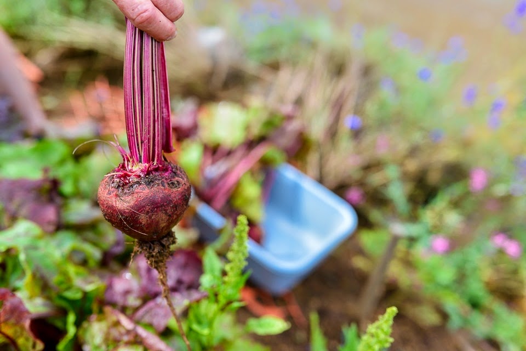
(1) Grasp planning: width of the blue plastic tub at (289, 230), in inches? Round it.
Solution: 11 in
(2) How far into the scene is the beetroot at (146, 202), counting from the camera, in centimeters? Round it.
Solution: 36 cm
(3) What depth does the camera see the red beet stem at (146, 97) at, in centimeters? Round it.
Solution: 35 cm
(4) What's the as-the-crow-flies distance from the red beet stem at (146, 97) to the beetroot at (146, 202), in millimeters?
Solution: 83 mm
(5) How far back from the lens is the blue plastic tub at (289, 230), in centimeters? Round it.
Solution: 92 cm
